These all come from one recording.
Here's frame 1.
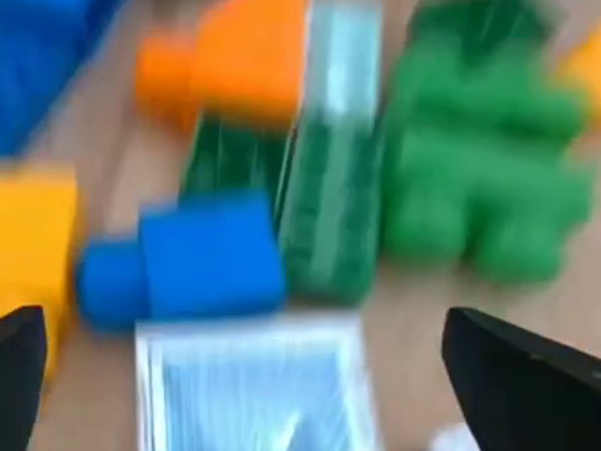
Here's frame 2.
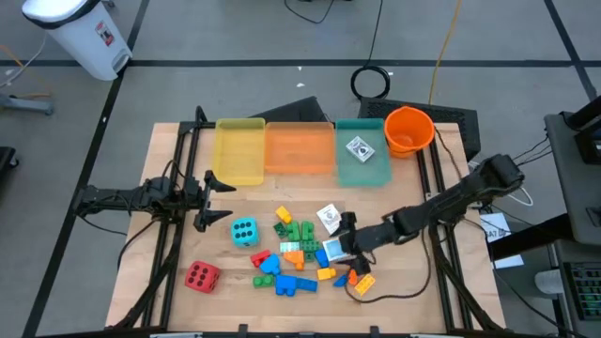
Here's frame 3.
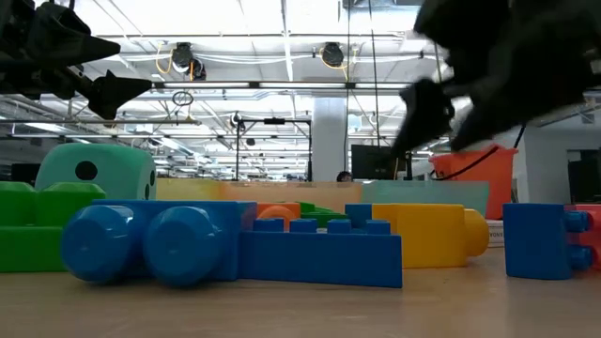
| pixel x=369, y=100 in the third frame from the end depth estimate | 9 in. |
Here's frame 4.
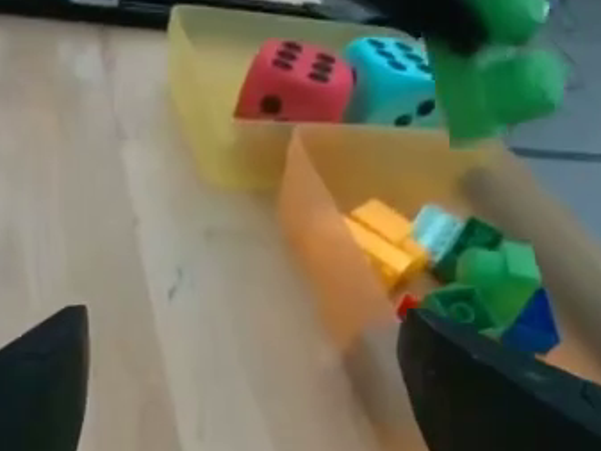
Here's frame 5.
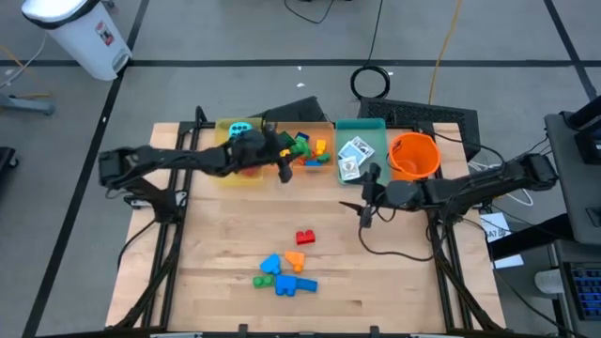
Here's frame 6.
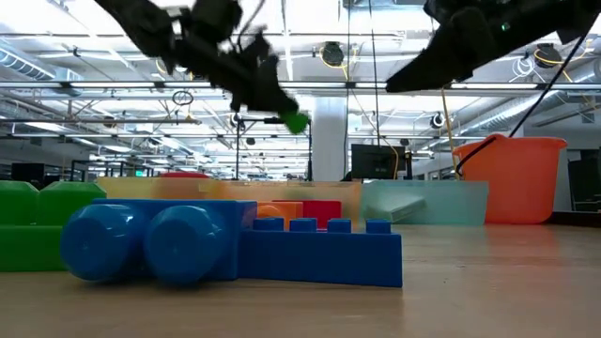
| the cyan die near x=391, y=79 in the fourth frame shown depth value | 19 in. |
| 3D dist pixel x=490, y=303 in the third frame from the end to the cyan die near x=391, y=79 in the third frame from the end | 8 in. |
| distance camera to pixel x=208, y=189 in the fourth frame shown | 17 in. |
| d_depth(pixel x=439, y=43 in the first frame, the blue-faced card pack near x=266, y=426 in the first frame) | 3 in. |
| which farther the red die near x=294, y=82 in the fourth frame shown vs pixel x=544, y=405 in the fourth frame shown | The red die near x=294, y=82 in the fourth frame shown. |
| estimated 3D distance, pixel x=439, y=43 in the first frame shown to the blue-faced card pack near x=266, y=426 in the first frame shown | 6 in. |
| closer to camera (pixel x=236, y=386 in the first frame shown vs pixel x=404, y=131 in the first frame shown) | Pixel x=236, y=386 in the first frame shown. |
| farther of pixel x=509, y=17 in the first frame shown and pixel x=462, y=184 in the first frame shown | Pixel x=509, y=17 in the first frame shown. |
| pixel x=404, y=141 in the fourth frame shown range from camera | 18 in. |
